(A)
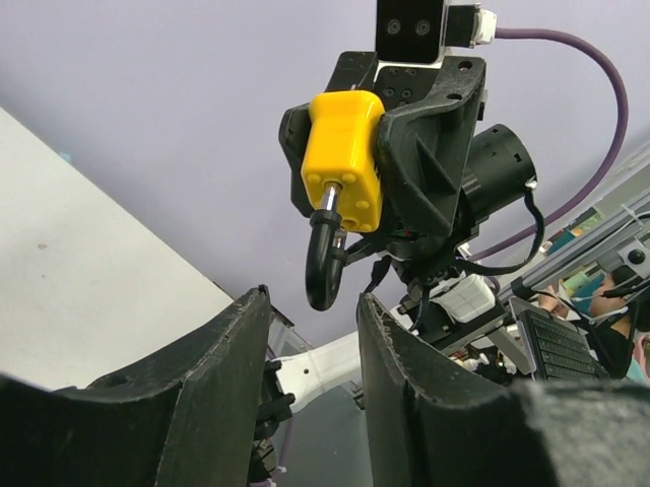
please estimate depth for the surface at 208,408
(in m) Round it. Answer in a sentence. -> In this image, the depth of the surface at 208,408 is roughly 0.08 m.
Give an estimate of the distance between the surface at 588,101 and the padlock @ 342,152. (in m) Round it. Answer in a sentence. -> distance from the surface at 588,101 to the padlock @ 342,152 is roughly 0.71 m
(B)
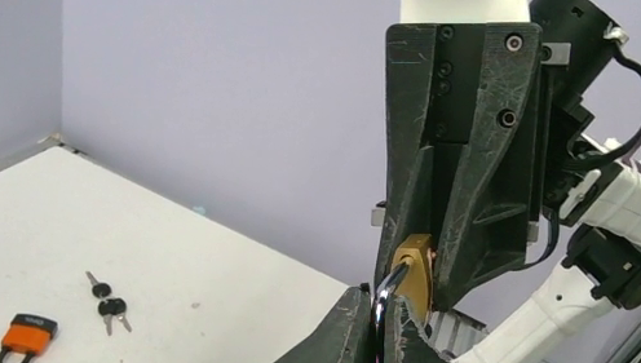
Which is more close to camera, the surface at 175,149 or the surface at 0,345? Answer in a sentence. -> Comparing the surface at 175,149 with the surface at 0,345, the nearer to the camera is the surface at 0,345.
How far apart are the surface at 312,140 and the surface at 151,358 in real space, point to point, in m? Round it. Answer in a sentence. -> A straight line from the surface at 312,140 to the surface at 151,358 would be 0.39 m long.
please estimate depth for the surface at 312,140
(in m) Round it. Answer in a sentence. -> The depth of the surface at 312,140 is 0.89 m.
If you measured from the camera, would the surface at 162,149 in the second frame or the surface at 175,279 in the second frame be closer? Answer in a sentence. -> Comparing how far the surface at 162,149 in the second frame and the surface at 175,279 in the second frame are from the camera, the nearer is the surface at 175,279 in the second frame.
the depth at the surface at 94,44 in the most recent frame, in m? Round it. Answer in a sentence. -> The camera sees the surface at 94,44 in the most recent frame at a depth of 0.97 m.
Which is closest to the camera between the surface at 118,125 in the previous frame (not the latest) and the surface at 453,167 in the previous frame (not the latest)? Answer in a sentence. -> For the surface at 118,125 in the previous frame (not the latest) versus the surface at 453,167 in the previous frame (not the latest), closer to the camera is the surface at 453,167 in the previous frame (not the latest).
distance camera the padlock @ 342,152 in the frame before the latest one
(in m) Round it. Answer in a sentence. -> The padlock @ 342,152 in the frame before the latest one is at a depth of 0.15 m.
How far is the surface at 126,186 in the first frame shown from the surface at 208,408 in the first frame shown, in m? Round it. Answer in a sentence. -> The actual distance between the surface at 126,186 in the first frame shown and the surface at 208,408 in the first frame shown is close to 0.83 m.
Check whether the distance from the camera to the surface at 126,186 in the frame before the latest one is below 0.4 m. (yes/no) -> No.
